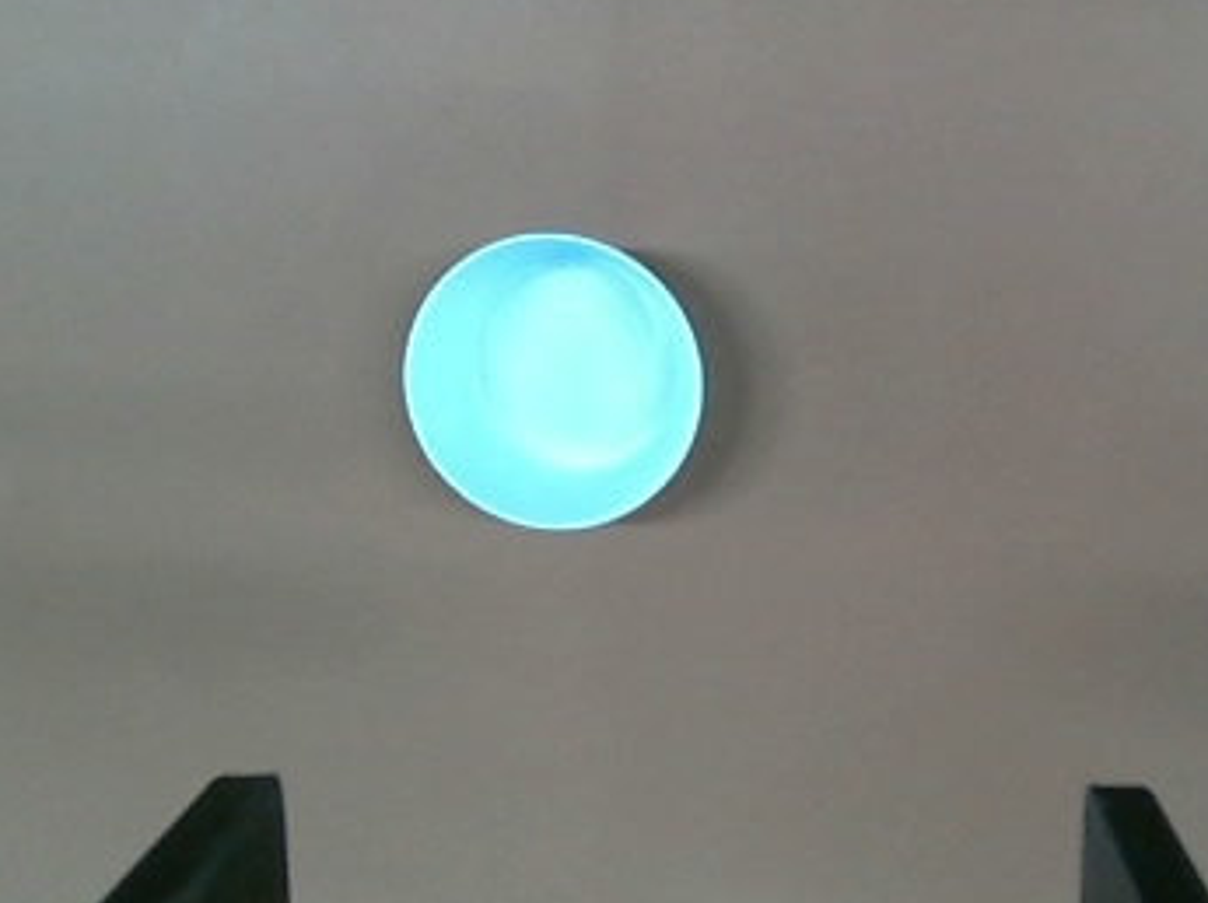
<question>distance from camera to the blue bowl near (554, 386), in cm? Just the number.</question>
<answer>57.3</answer>
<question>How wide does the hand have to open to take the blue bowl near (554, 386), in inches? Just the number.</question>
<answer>4.7</answer>
